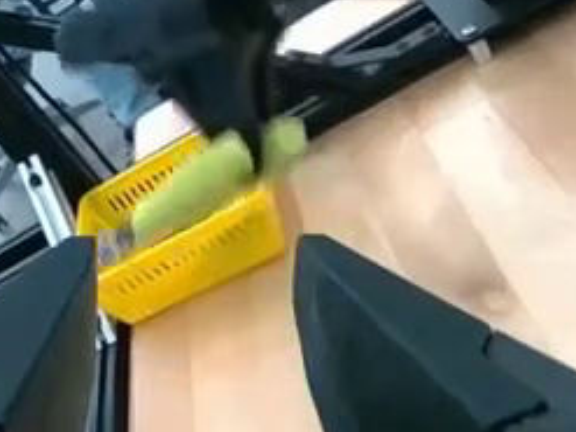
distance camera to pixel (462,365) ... 7 centimetres.
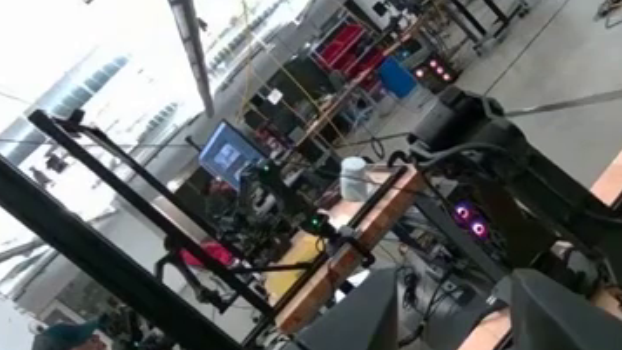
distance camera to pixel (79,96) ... 439 centimetres.
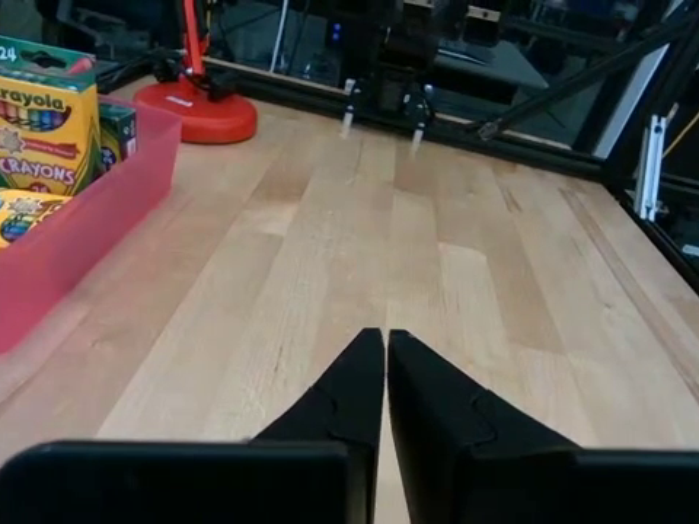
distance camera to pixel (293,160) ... 55 centimetres.
